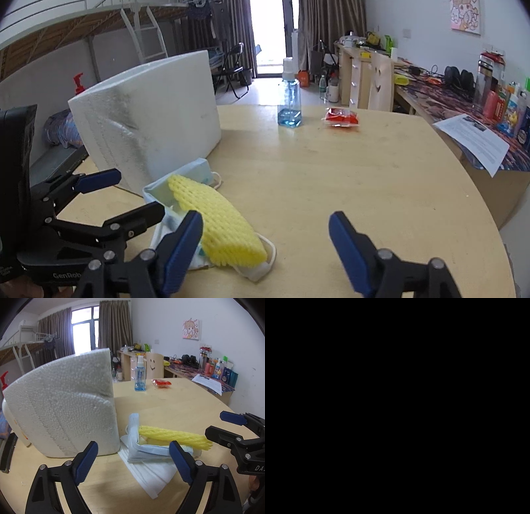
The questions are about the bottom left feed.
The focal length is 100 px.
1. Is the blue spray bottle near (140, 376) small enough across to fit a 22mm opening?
No
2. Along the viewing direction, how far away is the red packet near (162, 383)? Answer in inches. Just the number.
15.1
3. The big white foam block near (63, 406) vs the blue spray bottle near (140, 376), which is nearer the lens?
big white foam block
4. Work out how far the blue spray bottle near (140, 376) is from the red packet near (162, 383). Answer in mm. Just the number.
101
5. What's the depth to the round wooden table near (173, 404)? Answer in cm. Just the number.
30.1
